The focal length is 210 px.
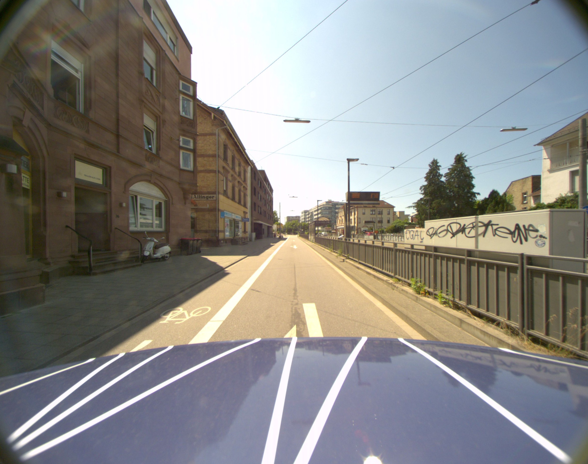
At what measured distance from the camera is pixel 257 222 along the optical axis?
49.8m

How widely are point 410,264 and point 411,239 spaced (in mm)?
538

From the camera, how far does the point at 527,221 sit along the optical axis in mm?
21811

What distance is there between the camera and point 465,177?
3926 cm

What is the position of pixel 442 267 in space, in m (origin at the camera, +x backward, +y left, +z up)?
(-3.43, -2.45, -0.55)

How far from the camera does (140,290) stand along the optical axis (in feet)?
19.0

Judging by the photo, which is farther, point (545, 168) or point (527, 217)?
point (527, 217)

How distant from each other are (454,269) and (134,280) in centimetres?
847

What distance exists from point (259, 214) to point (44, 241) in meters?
38.3

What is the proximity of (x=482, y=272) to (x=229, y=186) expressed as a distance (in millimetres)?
23770

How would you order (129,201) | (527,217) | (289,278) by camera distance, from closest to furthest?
(289,278), (129,201), (527,217)

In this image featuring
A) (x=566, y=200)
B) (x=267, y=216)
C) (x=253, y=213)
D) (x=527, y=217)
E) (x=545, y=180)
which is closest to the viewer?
(x=566, y=200)

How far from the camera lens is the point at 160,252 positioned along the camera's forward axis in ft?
32.1

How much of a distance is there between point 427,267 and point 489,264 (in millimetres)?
1231

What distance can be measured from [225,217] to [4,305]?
18271mm

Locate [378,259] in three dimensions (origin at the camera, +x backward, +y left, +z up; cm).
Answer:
(-602, -243, -74)

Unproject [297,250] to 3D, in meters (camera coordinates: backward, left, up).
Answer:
(-17.89, -0.18, -1.42)

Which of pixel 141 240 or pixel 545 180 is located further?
pixel 545 180

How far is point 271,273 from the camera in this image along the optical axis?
852cm

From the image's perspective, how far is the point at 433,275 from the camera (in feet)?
12.1

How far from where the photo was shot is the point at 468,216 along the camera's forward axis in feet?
126

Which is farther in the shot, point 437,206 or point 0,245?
point 437,206

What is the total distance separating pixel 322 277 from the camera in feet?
24.4
